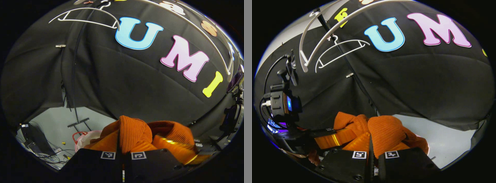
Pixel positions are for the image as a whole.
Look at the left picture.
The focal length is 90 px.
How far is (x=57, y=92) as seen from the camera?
796 mm

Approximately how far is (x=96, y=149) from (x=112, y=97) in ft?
2.133

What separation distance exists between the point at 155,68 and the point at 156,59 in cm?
7.0

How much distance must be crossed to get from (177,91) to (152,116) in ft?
1.083

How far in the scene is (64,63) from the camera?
647mm

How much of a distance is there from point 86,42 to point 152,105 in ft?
2.650

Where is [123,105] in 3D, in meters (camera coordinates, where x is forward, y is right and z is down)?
(0.725, 0.010, 0.138)

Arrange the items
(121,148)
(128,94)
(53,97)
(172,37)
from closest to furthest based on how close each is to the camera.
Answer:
1. (121,148)
2. (172,37)
3. (128,94)
4. (53,97)

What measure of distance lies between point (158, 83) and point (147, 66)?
15.4cm

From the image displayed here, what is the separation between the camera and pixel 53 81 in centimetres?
69.9

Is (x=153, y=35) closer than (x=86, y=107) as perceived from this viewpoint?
Yes

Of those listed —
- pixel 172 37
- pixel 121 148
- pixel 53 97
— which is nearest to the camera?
pixel 121 148

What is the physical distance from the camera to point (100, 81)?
0.671 metres

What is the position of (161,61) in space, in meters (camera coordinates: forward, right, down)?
(0.450, 0.245, -0.218)

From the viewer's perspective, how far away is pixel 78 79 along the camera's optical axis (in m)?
0.723

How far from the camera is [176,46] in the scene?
36.6cm

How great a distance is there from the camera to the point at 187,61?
38.1 centimetres

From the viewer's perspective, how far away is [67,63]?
25.88 inches

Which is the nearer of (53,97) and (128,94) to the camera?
(128,94)

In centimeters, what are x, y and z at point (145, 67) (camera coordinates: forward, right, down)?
(50.5, 15.2, -17.9)

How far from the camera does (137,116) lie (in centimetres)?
73.6

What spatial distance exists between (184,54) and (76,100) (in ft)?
3.614

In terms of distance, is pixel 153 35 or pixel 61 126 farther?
pixel 61 126
